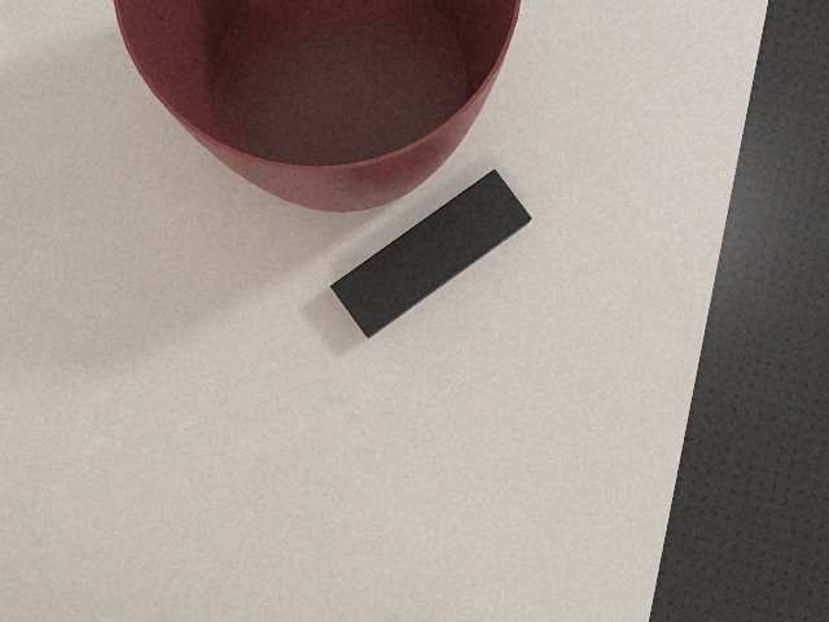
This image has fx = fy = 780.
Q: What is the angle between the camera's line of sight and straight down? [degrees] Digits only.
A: 6
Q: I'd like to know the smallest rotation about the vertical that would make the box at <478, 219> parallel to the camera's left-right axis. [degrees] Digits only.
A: 36
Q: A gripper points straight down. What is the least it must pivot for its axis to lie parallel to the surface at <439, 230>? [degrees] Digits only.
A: 90
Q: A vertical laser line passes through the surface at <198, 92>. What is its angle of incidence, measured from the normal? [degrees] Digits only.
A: 82
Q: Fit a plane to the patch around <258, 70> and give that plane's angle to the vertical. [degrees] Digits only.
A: 90
